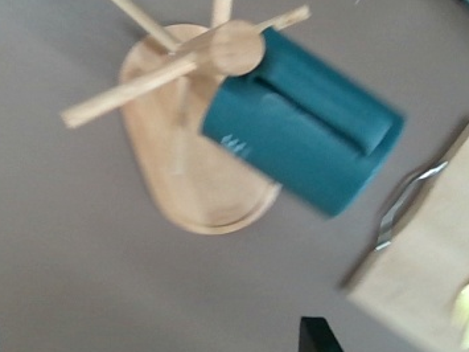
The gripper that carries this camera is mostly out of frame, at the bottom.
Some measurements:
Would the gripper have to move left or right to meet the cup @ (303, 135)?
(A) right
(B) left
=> A
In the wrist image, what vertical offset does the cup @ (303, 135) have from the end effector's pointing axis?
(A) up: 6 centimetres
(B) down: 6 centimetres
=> A
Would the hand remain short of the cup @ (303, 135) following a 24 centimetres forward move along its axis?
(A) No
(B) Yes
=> A
